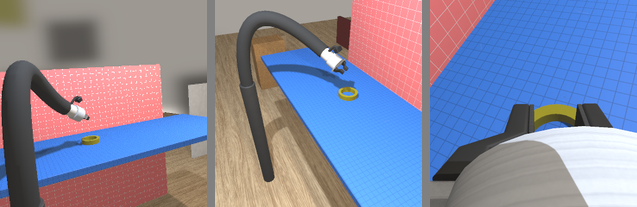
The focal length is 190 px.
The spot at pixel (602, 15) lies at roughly 338 mm from the camera.
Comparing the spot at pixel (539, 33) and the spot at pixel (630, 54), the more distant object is the spot at pixel (539, 33).
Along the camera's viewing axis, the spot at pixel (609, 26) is 322 mm out.
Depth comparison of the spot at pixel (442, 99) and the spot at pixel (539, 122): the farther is the spot at pixel (442, 99).
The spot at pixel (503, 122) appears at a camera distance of 271 mm.
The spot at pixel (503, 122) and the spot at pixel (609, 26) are 244 mm apart.
